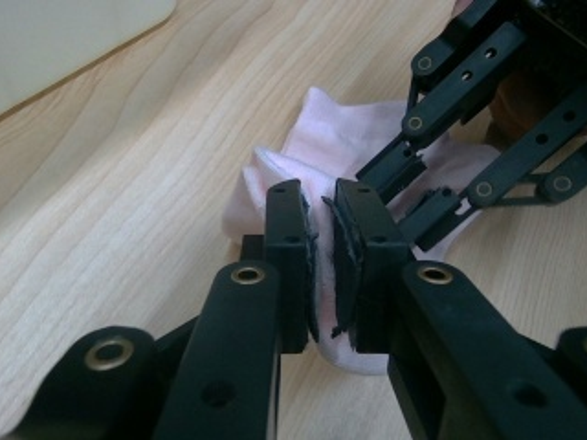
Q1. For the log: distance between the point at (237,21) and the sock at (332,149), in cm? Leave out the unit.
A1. 11.3

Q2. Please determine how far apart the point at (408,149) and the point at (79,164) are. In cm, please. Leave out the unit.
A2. 13.2

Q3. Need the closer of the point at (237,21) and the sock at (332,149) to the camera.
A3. sock at (332,149)

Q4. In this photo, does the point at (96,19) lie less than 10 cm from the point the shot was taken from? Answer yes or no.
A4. no

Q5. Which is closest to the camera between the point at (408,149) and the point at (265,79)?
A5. point at (408,149)

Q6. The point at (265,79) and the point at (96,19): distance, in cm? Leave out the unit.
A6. 8.1

